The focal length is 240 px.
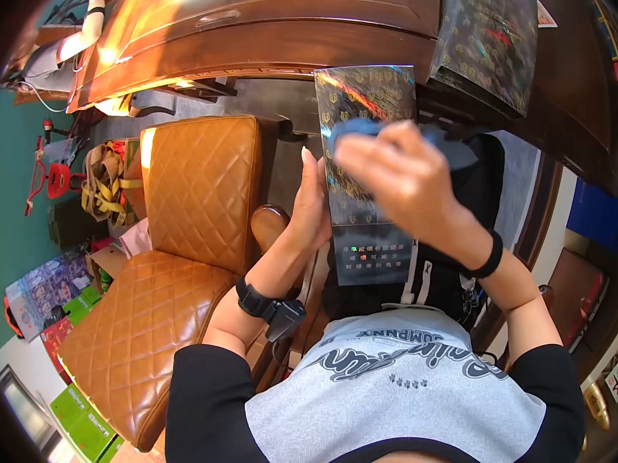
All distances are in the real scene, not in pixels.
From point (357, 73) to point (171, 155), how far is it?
608 millimetres

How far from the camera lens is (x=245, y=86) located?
0.91 metres

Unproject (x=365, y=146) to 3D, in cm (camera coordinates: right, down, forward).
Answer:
(4.9, -7.5, 19.4)

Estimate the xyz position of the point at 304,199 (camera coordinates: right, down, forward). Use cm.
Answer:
(-0.5, -3.5, 26.2)

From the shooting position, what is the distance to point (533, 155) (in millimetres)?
678

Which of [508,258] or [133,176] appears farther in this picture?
[133,176]

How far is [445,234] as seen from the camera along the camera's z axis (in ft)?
0.66

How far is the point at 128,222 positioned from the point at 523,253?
6.577 ft

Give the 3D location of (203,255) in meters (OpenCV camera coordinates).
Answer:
(-0.321, 0.071, 0.671)

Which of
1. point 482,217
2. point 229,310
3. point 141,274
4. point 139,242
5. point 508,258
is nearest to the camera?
point 508,258

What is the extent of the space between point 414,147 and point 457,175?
1.145ft

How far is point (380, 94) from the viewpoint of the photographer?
7.92 inches

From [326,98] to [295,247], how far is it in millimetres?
176

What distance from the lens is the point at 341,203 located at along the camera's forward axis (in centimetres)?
39.0

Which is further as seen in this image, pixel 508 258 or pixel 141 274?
pixel 141 274

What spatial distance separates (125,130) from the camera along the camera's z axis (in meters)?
1.19

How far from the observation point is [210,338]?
10.66 inches

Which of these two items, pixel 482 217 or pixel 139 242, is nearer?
pixel 482 217

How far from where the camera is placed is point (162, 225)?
2.224ft

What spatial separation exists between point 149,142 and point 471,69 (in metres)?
0.83

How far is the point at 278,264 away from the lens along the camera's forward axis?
301mm

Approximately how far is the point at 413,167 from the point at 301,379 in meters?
0.21

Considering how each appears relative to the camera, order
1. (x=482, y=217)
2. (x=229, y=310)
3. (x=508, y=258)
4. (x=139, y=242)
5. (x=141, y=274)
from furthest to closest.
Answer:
(x=139, y=242)
(x=141, y=274)
(x=482, y=217)
(x=229, y=310)
(x=508, y=258)
